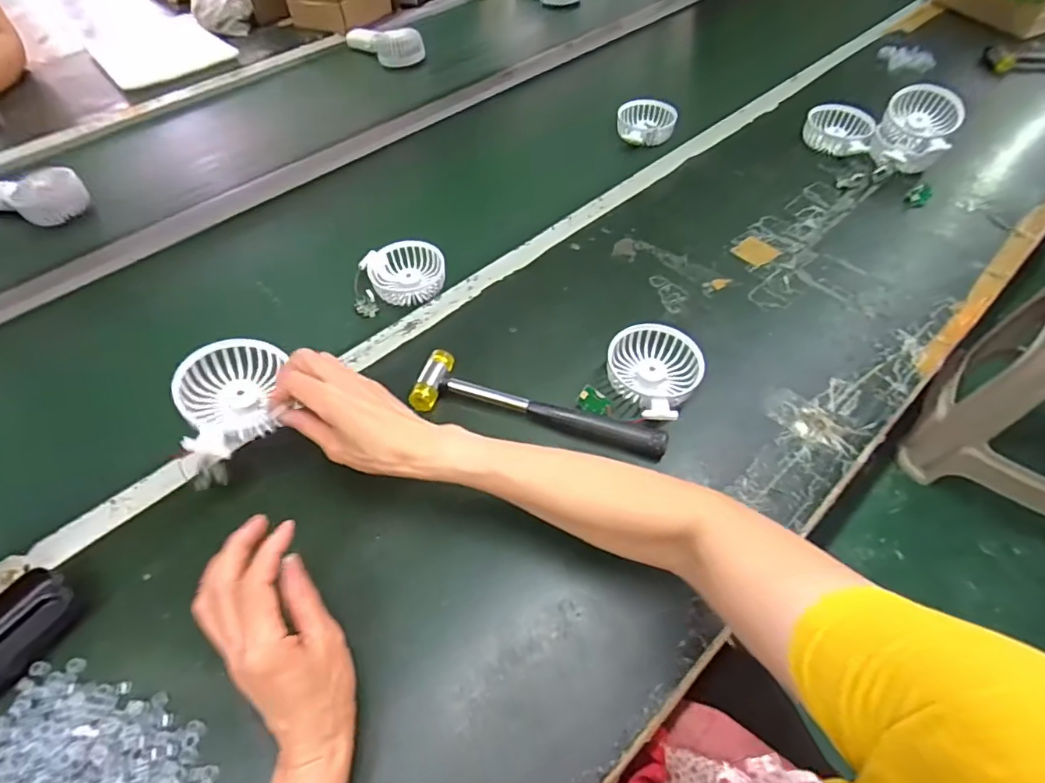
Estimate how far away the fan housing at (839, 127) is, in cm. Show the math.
Edge pixels: (802, 130), (876, 130)
Physical size ≈ 10.8 cm
Size in pixels = 876 − 802 = 74 px
Focal length ≈ 530 px
Distance = focal length × physical size / size in pixels = 530 × 10.8 / 74 = 77.4 cm
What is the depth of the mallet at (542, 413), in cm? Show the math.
Edge pixels: (413, 385), (667, 436)
Physical size ≈ 24.5 cm
Size in pixels = √((667 − 413)² + (436 − 385)²) = 259 px
Distance = focal length × physical size / size in pixels = 530 × 24.5 / 259 = 50.1 cm
